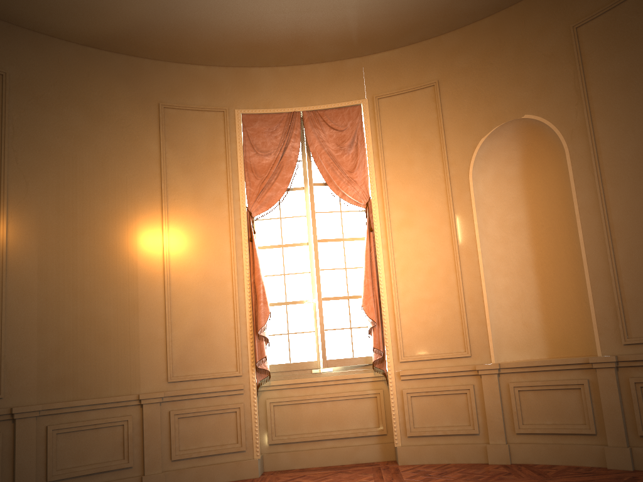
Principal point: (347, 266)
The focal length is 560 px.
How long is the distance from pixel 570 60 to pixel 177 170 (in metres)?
3.87

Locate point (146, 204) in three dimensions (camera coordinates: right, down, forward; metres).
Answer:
(-1.97, -0.61, 5.46)

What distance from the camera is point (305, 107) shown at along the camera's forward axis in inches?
237

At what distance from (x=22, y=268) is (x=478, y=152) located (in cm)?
426

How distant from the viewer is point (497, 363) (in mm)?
5111

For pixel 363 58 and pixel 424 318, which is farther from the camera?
pixel 363 58

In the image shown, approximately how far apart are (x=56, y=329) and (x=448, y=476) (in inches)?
141

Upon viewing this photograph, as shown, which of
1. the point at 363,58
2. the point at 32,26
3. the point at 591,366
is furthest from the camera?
the point at 363,58

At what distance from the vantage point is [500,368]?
16.8 ft

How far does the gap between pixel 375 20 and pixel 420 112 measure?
0.99 m

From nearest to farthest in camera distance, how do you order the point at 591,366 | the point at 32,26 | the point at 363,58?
the point at 591,366 → the point at 32,26 → the point at 363,58

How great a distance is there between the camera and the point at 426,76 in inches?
228

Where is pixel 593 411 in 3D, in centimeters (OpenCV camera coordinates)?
(205, 120, 463)

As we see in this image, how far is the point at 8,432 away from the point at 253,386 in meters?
2.07

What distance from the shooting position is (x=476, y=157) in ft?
17.9

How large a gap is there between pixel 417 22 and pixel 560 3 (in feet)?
4.33

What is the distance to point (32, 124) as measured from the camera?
16.3ft

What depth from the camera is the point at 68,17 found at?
197 inches

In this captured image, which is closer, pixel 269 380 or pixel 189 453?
pixel 189 453

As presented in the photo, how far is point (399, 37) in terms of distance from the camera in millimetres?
5746

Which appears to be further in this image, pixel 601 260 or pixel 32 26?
pixel 32 26

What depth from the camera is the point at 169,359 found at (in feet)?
17.3

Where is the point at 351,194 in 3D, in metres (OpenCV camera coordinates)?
(0.04, -0.75, 5.80)
